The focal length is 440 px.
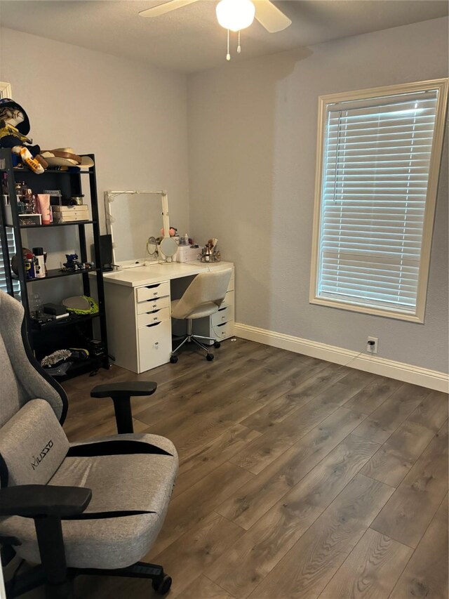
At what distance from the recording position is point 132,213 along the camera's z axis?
3.98m

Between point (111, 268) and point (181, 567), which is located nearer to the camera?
point (181, 567)

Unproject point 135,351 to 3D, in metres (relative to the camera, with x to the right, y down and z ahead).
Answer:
(-0.71, 0.41, 3.47)

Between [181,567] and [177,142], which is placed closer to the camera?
[181,567]

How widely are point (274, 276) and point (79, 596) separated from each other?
9.51ft

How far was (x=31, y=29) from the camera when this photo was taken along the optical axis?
2973 mm

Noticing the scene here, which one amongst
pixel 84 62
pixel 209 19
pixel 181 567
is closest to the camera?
pixel 181 567

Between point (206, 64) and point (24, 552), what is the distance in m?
3.88

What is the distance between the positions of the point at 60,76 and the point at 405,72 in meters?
2.50

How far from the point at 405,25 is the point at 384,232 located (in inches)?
54.3

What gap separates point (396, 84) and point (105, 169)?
7.73 feet

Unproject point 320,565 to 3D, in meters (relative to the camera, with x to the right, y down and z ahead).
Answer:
(0.38, 1.06, 1.73)

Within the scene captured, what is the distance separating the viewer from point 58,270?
332 cm

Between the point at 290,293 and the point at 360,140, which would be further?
the point at 290,293

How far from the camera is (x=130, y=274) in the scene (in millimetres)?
3639

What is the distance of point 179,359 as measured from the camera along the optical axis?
3.80 metres

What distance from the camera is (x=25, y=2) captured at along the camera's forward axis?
255 cm

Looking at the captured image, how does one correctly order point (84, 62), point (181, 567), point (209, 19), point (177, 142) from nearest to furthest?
point (181, 567)
point (209, 19)
point (84, 62)
point (177, 142)

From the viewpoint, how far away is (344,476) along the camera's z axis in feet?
7.45

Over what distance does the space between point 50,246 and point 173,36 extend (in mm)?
1801

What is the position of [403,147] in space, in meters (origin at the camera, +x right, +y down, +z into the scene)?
(1.28, -1.09, 3.11)

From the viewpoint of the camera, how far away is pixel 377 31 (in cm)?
305

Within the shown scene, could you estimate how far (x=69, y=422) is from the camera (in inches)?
109
